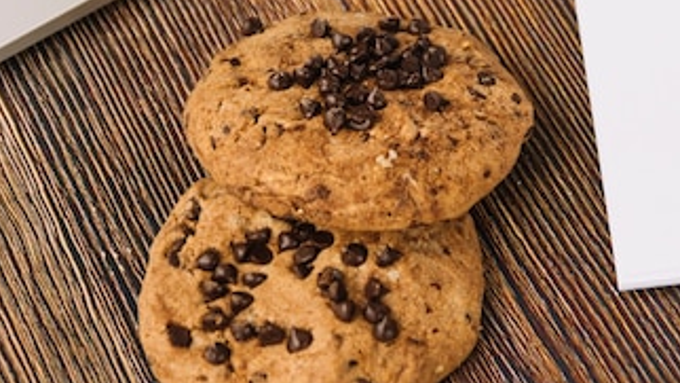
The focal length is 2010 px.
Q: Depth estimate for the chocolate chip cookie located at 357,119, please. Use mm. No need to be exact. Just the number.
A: 541
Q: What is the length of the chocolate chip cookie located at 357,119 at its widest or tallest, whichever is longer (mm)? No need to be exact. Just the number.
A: 94
